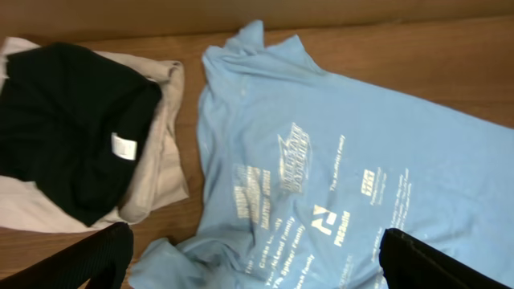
In this picture, the black garment @ 77,99 is left of the gripper or right?
Answer:
left
The sky-blue T-shirt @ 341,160 closer than 20 cm to the fingertips?
Answer:
no
Would the black garment @ 77,99 remain out ahead of the end effector after it moves 10 cm forward?
Answer:
yes
